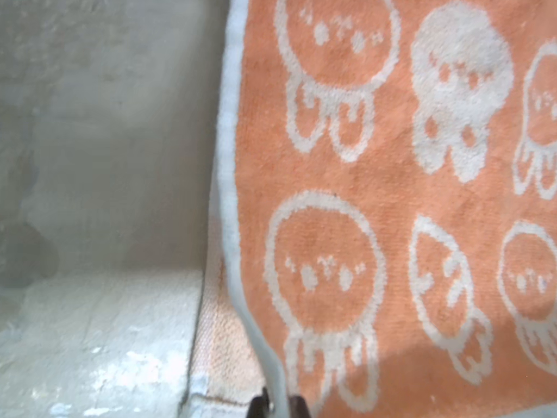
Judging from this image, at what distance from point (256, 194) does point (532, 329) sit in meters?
0.139

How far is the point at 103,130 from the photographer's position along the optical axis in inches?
4.45

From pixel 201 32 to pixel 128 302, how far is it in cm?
8.7

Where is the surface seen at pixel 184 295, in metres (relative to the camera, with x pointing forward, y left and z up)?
(0.131, 0.034, -0.029)

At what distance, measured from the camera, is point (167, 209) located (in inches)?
4.88

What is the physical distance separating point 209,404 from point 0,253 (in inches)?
3.43

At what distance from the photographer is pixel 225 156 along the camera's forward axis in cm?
12.1

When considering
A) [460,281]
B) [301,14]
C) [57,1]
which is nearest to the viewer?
[57,1]

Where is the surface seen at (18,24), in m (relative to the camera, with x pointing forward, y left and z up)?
(0.101, 0.072, 0.048)

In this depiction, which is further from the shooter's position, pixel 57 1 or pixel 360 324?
pixel 360 324

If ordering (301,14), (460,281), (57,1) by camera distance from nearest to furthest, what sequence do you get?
(57,1) → (301,14) → (460,281)

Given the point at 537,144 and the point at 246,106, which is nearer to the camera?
the point at 246,106

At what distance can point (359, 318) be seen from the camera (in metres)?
0.129

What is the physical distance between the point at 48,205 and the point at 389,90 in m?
0.122

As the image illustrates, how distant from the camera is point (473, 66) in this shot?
0.150 m

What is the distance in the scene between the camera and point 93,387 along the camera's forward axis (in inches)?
4.92

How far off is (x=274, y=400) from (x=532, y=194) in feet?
0.507

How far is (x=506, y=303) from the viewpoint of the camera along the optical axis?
16.3cm

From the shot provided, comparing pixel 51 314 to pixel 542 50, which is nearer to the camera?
pixel 51 314

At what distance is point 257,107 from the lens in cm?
12.2

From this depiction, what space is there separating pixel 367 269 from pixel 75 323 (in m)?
0.101

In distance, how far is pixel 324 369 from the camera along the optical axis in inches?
4.55

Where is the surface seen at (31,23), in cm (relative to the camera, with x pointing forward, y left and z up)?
(10.2, 6.9, 4.8)
